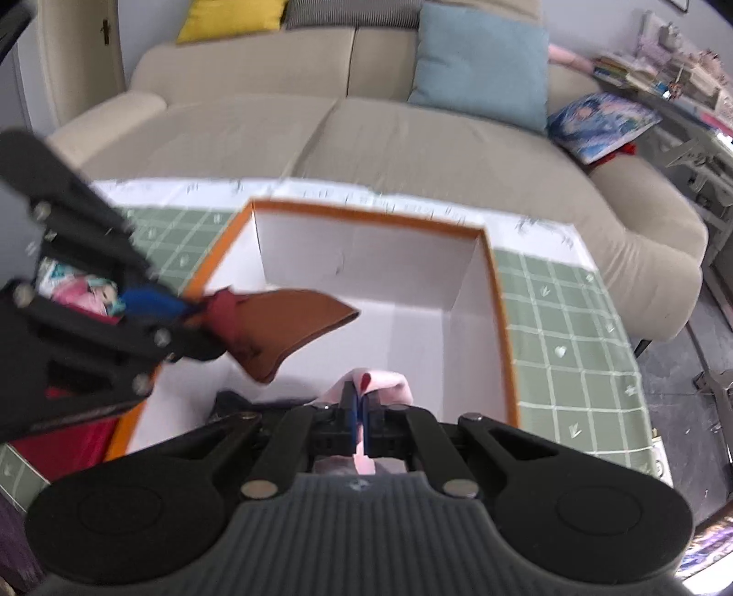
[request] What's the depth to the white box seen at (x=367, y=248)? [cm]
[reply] Somewhere near 30.8 cm.
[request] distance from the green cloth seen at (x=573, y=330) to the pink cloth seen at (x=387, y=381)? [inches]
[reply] 12.7 in
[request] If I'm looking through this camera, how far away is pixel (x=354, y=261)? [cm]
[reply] I'd estimate 32.1 cm.
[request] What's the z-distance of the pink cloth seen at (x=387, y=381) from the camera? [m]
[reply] The camera is 0.137 m from the pink cloth seen at (x=387, y=381).
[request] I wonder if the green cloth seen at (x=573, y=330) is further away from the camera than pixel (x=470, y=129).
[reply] Nope.
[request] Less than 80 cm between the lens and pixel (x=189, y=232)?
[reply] Yep.
